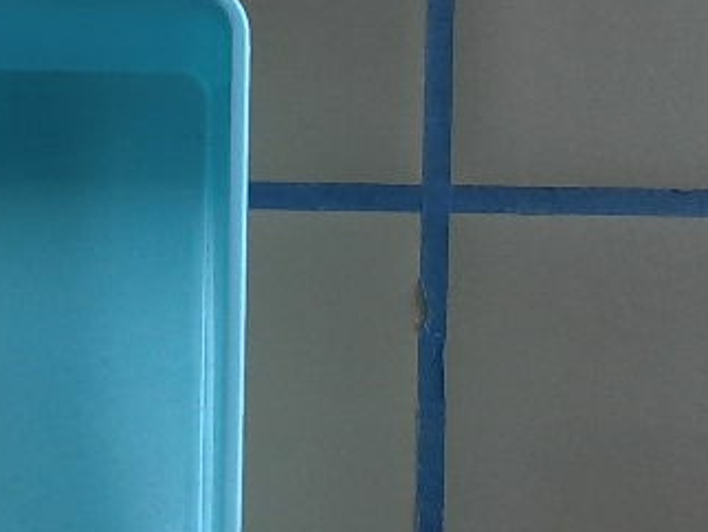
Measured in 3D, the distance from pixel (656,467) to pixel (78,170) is 23.5cm.
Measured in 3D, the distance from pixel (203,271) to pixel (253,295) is 2.0cm.
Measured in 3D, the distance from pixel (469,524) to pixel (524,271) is 9.3cm.
